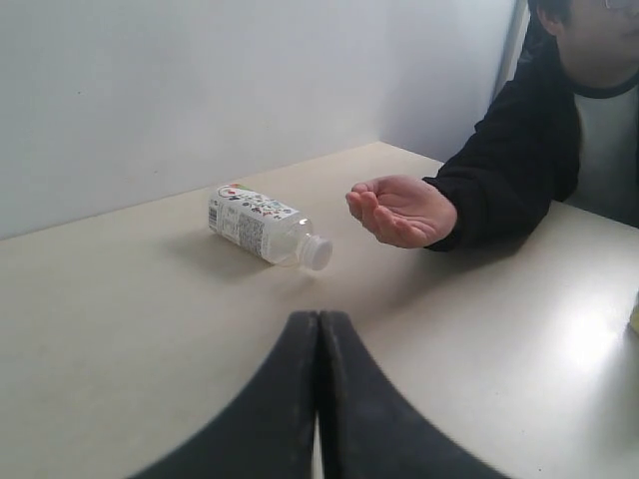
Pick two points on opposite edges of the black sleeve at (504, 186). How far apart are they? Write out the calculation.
Real size ~ 15.5 cm
Opposite edges: (462, 149), (542, 219)
Size in the image = sqrt((542 - 462)**2 + (219 - 149)**2) = 106 px
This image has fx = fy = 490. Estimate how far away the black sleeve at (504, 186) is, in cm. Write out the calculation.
Distance from the camera = focal length * real size / size in the image = 490 * 15.5 / 106 = 71.7 cm
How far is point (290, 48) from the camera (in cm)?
80.1
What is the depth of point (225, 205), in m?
0.60
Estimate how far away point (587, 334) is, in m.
0.52
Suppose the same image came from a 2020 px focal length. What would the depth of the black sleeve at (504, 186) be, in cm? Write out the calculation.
Distance from the camera = focal length * real size / size in the image = 2020 * 15.5 / 106 = 295.4 cm
